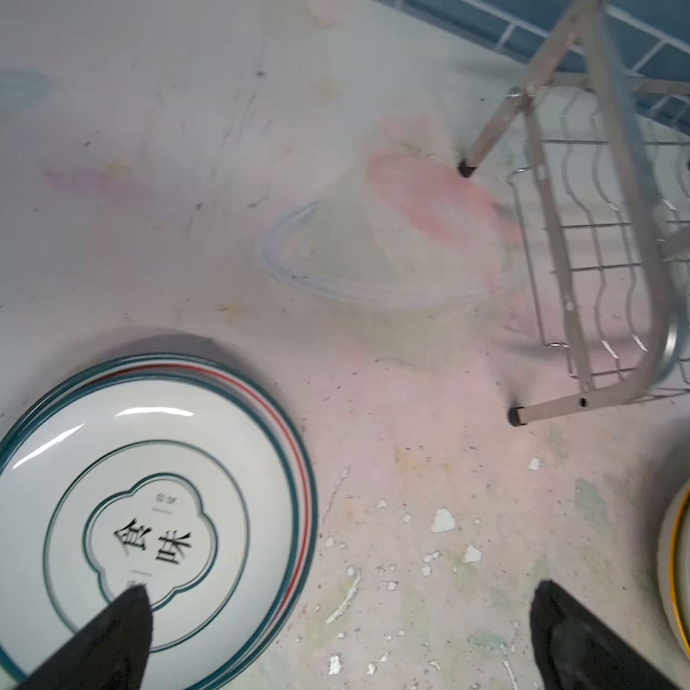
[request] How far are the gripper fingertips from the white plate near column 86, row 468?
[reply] 0.220 meters
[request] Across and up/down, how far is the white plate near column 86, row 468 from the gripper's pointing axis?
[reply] 0.161 meters left and 0.075 meters down
